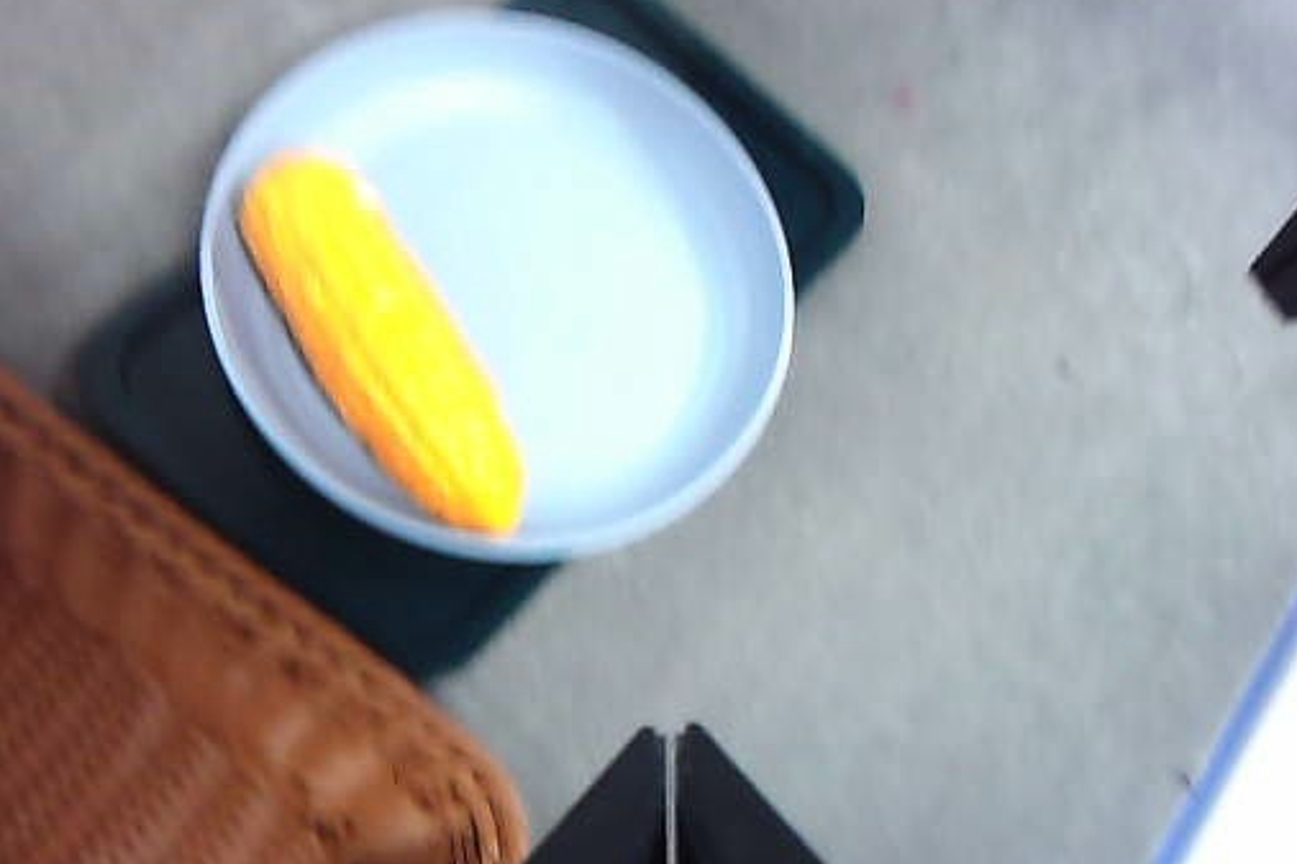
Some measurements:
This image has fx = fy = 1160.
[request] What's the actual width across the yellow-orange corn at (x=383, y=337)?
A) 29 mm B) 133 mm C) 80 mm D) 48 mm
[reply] D) 48 mm
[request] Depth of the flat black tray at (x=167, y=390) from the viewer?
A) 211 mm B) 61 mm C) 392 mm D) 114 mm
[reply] C) 392 mm
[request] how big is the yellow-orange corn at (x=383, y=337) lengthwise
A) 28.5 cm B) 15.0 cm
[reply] B) 15.0 cm
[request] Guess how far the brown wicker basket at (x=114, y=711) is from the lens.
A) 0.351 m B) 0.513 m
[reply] A) 0.351 m
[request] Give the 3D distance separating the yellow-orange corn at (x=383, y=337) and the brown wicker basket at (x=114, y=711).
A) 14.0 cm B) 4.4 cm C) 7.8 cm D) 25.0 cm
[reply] A) 14.0 cm
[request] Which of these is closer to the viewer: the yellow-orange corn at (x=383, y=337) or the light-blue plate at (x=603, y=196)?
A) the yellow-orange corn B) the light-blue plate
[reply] A) the yellow-orange corn
